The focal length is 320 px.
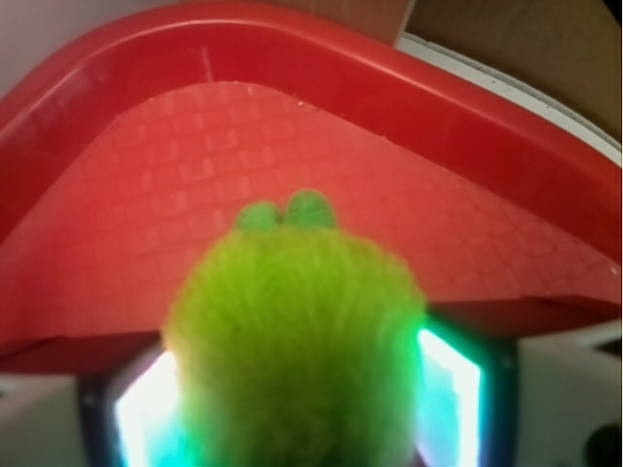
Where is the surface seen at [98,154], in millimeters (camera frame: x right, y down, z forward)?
(-54, -23, 86)

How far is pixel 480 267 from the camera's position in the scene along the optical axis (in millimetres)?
80

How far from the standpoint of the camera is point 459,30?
114mm

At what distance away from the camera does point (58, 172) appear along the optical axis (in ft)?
0.27

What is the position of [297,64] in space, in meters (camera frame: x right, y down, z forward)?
(0.000, -0.050, 0.091)

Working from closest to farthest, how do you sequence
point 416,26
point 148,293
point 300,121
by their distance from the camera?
point 148,293
point 300,121
point 416,26

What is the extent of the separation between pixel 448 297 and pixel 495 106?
5.1 centimetres

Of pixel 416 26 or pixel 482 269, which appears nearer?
pixel 482 269

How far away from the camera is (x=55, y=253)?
0.07 metres

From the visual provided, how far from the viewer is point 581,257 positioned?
8.3 cm

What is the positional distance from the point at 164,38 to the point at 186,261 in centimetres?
6.4

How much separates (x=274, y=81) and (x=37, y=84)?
2.52 inches

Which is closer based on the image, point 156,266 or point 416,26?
point 156,266

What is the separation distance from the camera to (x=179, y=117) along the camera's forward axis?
0.303ft

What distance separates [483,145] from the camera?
0.273 ft

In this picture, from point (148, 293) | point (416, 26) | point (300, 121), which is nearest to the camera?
point (148, 293)

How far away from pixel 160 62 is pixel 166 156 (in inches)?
1.14

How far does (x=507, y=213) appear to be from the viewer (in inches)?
3.42

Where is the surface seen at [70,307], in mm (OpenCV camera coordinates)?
(-51, 16, 70)

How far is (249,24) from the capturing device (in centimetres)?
8.8

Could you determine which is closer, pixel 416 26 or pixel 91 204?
pixel 91 204

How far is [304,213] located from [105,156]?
57mm

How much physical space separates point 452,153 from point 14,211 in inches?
4.60
